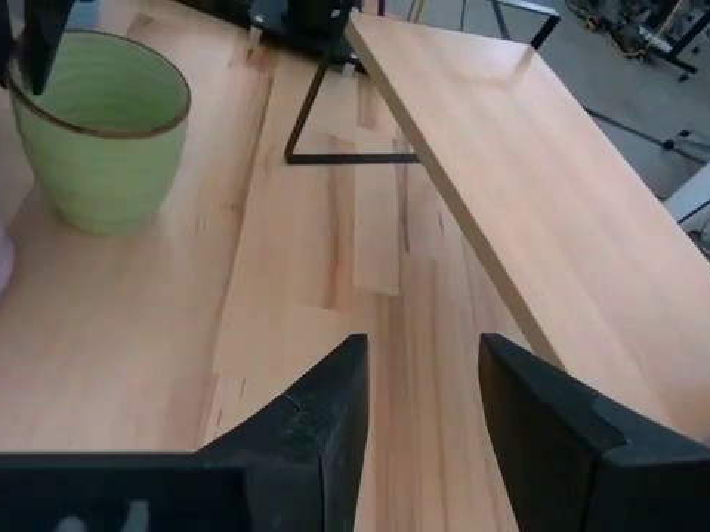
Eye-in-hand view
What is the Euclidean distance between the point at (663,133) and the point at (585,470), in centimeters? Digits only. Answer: 372.7
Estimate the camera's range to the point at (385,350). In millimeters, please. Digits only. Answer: 364
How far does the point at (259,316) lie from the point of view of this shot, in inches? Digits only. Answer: 13.4
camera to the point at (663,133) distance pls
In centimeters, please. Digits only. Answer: 305.1
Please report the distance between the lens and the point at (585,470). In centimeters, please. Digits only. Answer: 6.0
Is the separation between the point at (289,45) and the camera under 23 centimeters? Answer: nope
